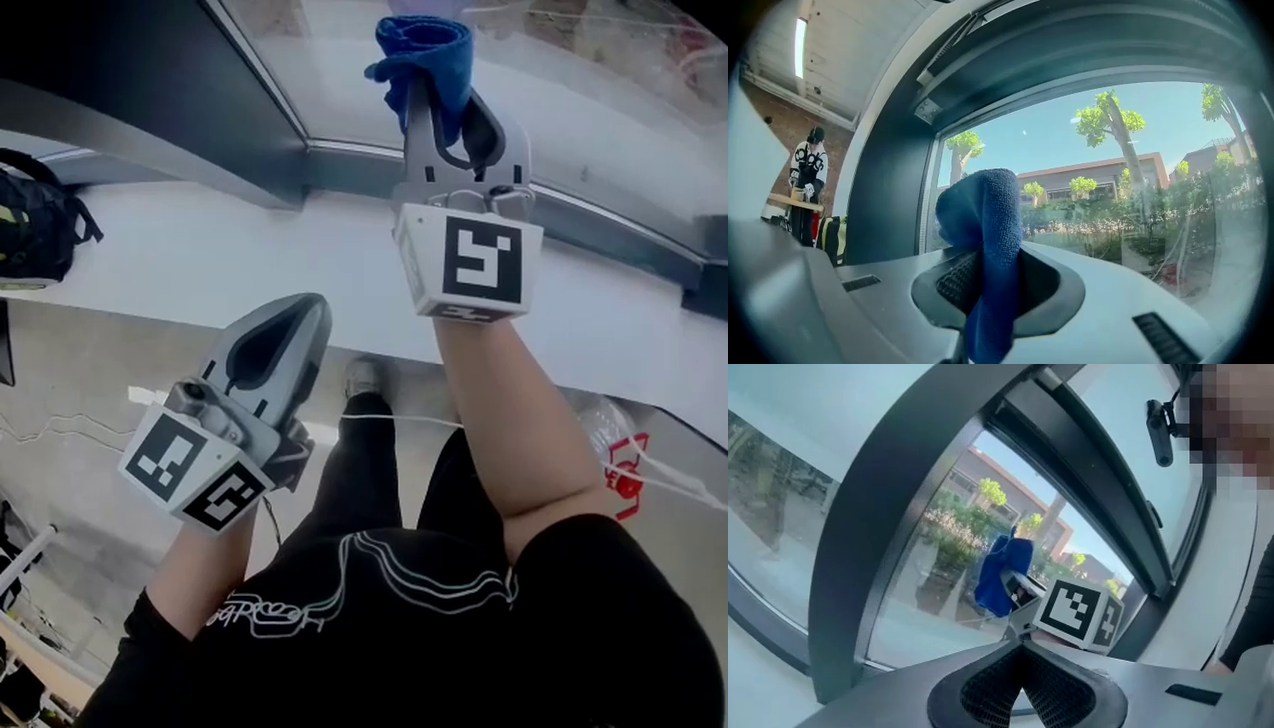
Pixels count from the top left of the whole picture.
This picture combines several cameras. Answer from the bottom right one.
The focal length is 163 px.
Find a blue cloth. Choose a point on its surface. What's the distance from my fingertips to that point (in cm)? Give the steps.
Where the fingertips would meet: at (1029, 636), depth ≈ 11.0 cm
Blue cloth: at (994, 574), depth ≈ 28.1 cm
Forward = object depth - fingertip depth = 28.1 - 11.0 = 17.1 cm
Right of the fingertips ≈ -4.7 cm
Down from the fingertips ≈ -2.9 cm
Total distance = √(forward² + right² + down²) = √(17.1² + (-4.7)² + (-2.9)²) = 18.0 cm
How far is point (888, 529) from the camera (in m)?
0.138
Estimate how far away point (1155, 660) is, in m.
0.513
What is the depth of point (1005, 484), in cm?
31.3
